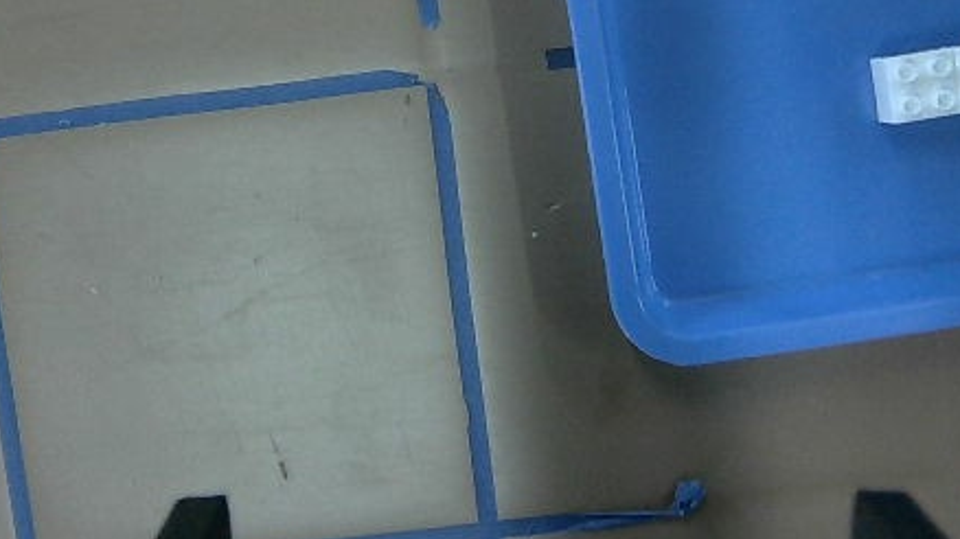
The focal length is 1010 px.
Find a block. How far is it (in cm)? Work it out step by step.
Pixel: (943, 79)
Edge pixels: (945, 47), (955, 114)
Span in pixels = sqrt((955 - 945)^2 + (114 - 47)^2) = 68 px
Actual span ≈ 3.3 cm
Depth = focal length * actual span / span in pixels = 1010 * 3.3 / 68 = 49.0 cm
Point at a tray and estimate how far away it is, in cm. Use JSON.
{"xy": [812, 334], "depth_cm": 48.5}
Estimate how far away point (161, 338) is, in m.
0.523
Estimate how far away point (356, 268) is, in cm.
51.8
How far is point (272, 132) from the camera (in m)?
0.513
